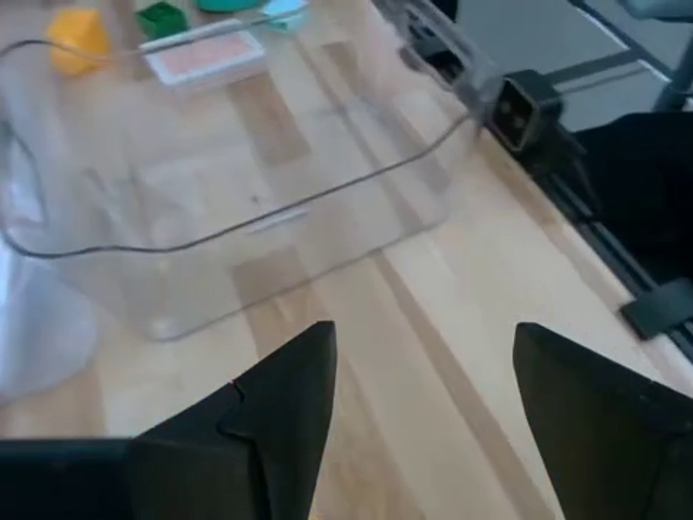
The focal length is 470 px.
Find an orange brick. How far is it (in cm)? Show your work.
Location: (75, 35)
Opposite edges: (51, 46), (109, 36)
Size in pixels = √((109 − 51)² + (46 − 36)²) = 59 px
Actual size ≈ 4.9 cm
Depth = focal length × actual size / size in pixels = 470 × 4.9 / 59 = 39.0 cm
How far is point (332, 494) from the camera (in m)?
0.235
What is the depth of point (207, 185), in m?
0.347
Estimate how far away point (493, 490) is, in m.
0.238
